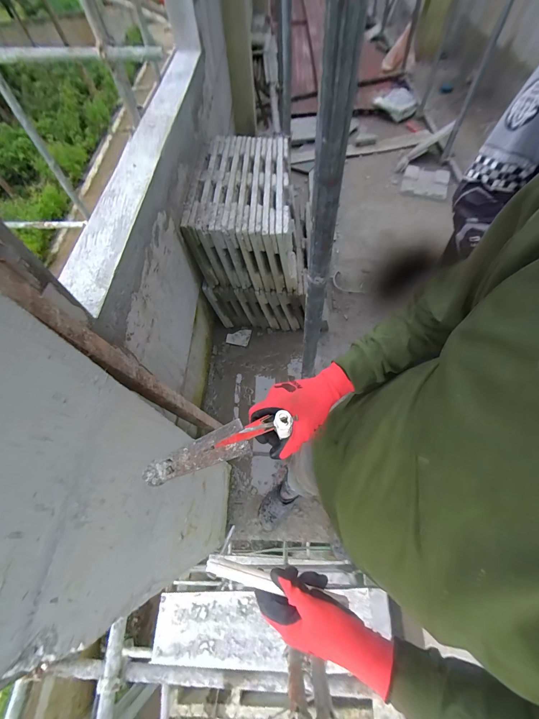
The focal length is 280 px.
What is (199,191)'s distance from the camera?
1.308 m

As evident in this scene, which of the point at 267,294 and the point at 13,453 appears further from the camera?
the point at 267,294

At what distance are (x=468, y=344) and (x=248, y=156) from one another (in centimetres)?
167.4

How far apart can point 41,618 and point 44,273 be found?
481mm

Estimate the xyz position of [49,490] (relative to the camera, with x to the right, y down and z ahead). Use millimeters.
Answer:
(-220, 131, 276)

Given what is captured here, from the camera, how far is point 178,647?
5.557 feet

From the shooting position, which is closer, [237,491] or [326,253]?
[326,253]

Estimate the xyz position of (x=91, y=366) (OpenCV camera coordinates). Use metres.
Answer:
(-0.216, 0.008, 0.336)

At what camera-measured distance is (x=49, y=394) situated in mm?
276

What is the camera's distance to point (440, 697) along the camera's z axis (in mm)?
291

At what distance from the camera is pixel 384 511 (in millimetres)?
289

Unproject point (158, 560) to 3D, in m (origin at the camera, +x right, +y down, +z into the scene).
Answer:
(-0.213, 0.386, 0.532)

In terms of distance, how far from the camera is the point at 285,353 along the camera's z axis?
165.0 cm

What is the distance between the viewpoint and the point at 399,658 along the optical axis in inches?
12.50

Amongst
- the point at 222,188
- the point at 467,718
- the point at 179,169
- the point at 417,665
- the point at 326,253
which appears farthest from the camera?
the point at 222,188

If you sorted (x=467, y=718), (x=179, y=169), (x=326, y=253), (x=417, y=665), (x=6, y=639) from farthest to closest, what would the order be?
(x=179, y=169) > (x=326, y=253) > (x=417, y=665) > (x=467, y=718) > (x=6, y=639)

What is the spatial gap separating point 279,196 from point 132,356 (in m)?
0.963

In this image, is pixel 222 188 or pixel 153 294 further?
pixel 222 188

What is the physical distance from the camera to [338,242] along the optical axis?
2175mm

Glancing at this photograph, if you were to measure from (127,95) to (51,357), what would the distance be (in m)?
2.339

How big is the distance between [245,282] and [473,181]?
0.987 m

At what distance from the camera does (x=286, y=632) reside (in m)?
0.355

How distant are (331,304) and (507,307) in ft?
5.644
